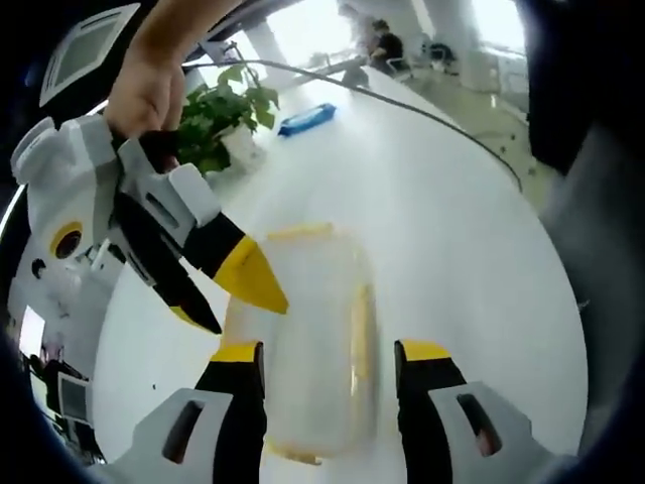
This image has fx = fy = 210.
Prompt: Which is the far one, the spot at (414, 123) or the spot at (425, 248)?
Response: spot at (414, 123)

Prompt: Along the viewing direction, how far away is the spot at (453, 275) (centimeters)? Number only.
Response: 18.5

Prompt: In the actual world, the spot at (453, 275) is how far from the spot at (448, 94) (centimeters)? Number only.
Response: 327.2

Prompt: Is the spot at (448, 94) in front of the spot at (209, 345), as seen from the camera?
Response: No

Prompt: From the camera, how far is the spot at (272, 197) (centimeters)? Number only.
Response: 38.0

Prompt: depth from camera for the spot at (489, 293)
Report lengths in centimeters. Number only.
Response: 15.8

